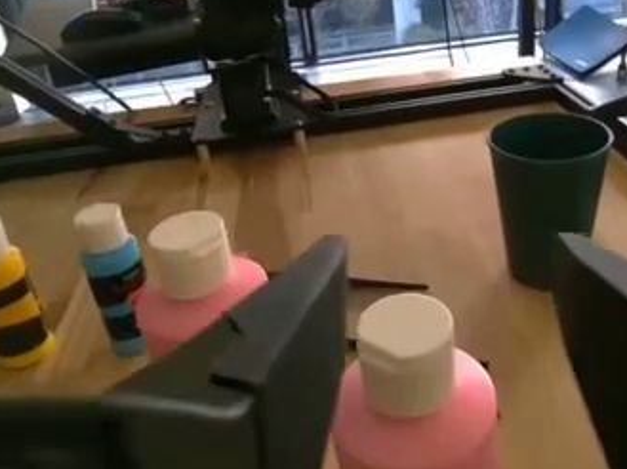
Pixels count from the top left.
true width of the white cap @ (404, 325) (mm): 25
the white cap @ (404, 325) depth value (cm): 16.6
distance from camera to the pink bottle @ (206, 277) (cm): 22.0
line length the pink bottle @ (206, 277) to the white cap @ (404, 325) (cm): 8.9
